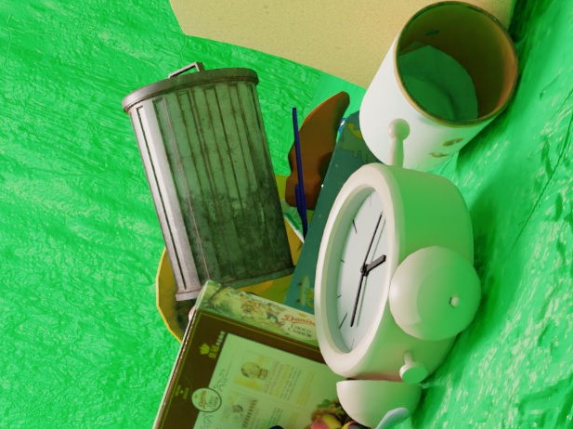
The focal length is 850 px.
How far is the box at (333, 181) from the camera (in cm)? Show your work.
Endpoints: (358, 111), (294, 308)
Actual span ≈ 18.8 cm
Span in the image = sqrt((358 - 294)^2 + (308 - 111)^2) = 207 px
Distance from the camera = focal length * actual span / span in the image = 850 * 18.8 / 207 = 77.2 cm
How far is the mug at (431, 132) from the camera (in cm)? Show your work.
Endpoints: (471, 5), (384, 163)
Actual span ≈ 12.3 cm
Span in the image = sqrt((471 - 384)^2 + (163 - 5)^2) = 180 px
Distance from the camera = focal length * actual span / span in the image = 850 * 12.3 / 180 = 58.1 cm
